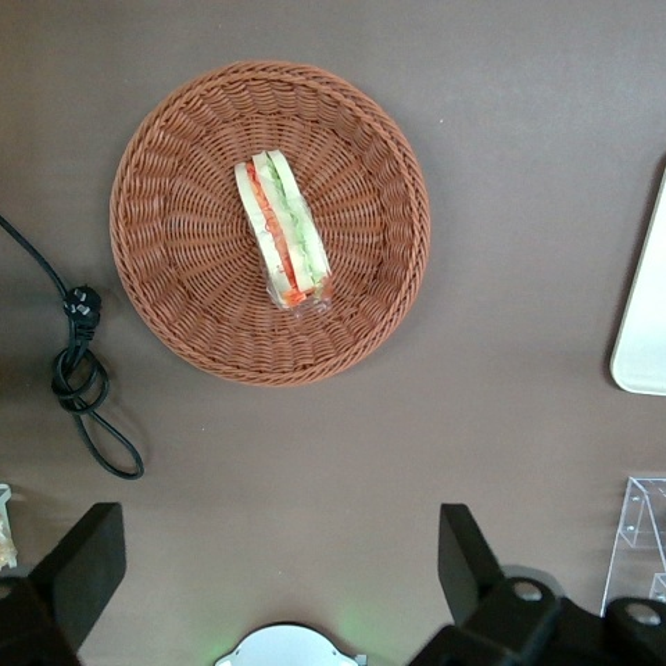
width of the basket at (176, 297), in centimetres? Approx. 29.0 cm.
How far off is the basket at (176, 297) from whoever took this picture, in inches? Approx. 21.3 in.
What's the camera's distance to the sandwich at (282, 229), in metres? Approx. 0.452 m.
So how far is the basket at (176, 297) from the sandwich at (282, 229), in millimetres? Approx. 153 mm.
